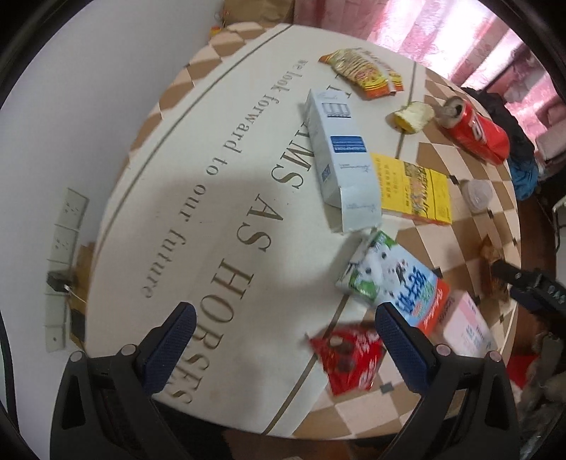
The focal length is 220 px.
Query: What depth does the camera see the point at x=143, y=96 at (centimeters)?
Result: 17.4 cm.
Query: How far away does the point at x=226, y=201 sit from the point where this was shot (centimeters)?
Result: 17.2 cm.
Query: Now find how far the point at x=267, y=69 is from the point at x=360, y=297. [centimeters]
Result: 26.6 cm.
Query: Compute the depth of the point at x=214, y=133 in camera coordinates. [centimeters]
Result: 18.3 cm.
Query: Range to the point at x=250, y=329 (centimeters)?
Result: 15.5 cm.
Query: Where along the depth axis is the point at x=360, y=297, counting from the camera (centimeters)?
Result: 14.5 cm.
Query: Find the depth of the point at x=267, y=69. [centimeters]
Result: 20.5 cm.
